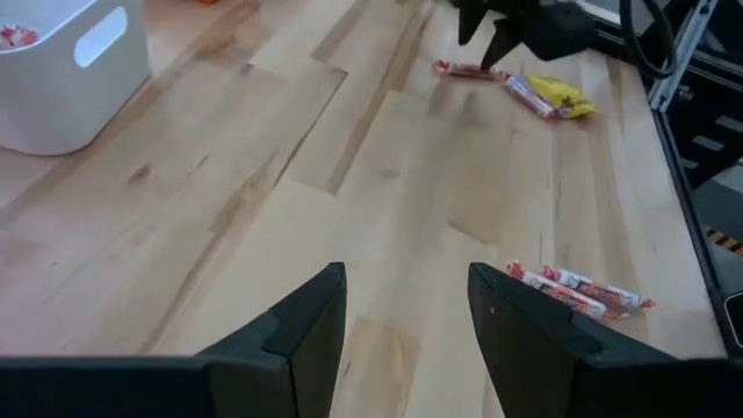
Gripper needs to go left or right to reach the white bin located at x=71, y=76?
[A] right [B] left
B
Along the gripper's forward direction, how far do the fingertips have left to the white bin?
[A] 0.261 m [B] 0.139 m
B
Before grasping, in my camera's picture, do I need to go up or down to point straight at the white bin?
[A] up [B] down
A
